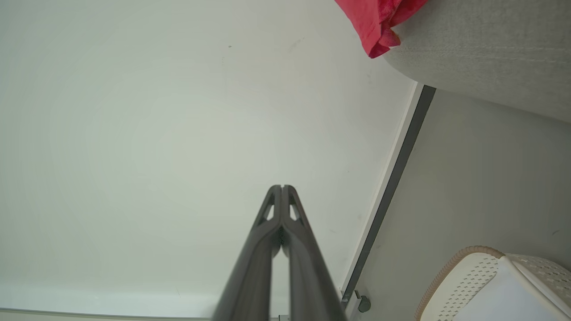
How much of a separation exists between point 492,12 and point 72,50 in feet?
2.631

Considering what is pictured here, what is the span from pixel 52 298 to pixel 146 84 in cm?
119.5

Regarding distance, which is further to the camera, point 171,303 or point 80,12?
point 171,303

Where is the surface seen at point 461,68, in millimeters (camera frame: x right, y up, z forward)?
(181, 111, 212)

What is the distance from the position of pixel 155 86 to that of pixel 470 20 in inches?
25.69

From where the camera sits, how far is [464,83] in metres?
0.231

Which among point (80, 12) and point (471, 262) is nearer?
point (471, 262)

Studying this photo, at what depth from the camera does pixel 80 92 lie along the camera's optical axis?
22.22 inches

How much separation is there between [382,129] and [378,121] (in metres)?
0.031

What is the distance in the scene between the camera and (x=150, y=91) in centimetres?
57.9

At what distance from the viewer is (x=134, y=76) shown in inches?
22.02

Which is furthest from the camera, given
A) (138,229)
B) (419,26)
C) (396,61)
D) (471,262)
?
(138,229)

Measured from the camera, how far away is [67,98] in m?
0.568

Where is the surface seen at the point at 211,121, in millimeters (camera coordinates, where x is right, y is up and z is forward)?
(-209, 163, 632)

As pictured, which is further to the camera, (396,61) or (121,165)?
(121,165)

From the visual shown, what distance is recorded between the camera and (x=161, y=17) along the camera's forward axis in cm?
50.0

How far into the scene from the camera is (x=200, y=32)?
1.712 ft

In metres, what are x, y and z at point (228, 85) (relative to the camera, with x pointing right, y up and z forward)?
(-0.150, 0.248, 0.587)

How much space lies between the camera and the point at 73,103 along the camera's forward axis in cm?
57.6

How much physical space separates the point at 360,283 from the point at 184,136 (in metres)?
0.981

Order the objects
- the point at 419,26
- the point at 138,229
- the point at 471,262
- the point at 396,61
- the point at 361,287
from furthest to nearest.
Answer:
the point at 361,287, the point at 138,229, the point at 471,262, the point at 396,61, the point at 419,26

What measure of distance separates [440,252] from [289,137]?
1.771ft

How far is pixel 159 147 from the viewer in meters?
0.659
